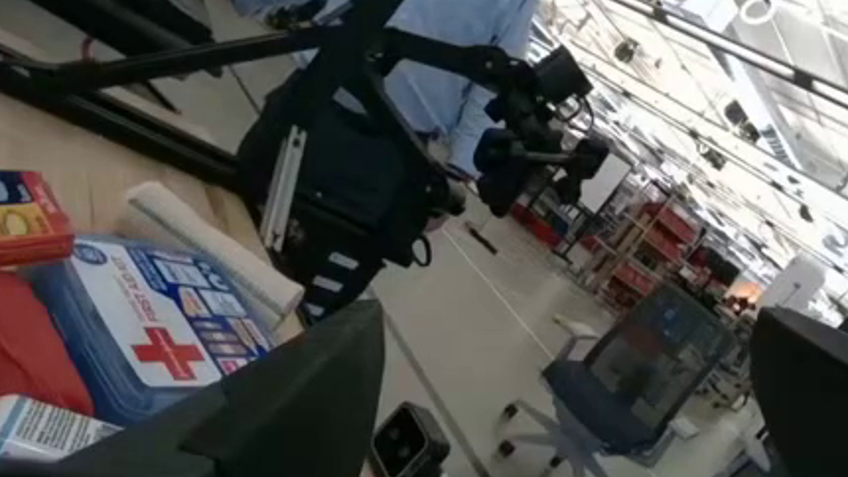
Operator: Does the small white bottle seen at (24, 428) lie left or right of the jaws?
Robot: Hmm, left.
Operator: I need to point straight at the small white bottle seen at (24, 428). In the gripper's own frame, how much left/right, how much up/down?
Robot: It's 214 mm to the left and 117 mm down in the gripper's frame.
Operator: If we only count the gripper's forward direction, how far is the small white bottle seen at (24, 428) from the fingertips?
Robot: Approximately 122 mm.
